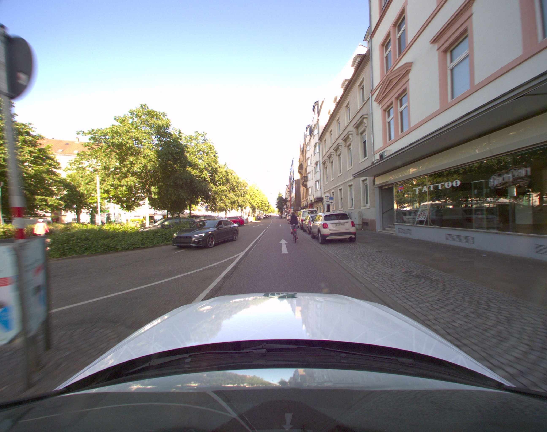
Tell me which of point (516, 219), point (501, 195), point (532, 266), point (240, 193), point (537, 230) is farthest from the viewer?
point (240, 193)

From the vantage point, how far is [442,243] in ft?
25.6

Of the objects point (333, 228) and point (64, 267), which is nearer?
point (64, 267)

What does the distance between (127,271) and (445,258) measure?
9.01m

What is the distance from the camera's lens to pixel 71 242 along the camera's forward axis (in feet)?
27.8

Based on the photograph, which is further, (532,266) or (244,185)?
(244,185)

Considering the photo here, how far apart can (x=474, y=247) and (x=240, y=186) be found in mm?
35158

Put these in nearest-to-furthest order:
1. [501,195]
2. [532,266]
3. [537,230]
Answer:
[532,266]
[537,230]
[501,195]

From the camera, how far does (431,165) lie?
8228mm

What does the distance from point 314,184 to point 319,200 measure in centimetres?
478

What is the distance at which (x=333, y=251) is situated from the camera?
8112mm

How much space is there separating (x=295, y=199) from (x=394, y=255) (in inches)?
2748

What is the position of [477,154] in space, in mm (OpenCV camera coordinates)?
(6201, -1851, 6344)

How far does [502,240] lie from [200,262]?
29.8 ft

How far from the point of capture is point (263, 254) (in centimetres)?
794

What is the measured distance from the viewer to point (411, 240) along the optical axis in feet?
29.6

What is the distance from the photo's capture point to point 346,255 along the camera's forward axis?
23.6 feet

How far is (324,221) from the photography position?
33.2ft

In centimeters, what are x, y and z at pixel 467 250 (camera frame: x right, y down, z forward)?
(594, 111, 639)

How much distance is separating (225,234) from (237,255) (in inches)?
151

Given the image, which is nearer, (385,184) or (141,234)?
(141,234)

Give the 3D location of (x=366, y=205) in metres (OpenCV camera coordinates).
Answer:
(6.75, -0.73, 15.54)

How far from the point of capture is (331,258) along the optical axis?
700cm
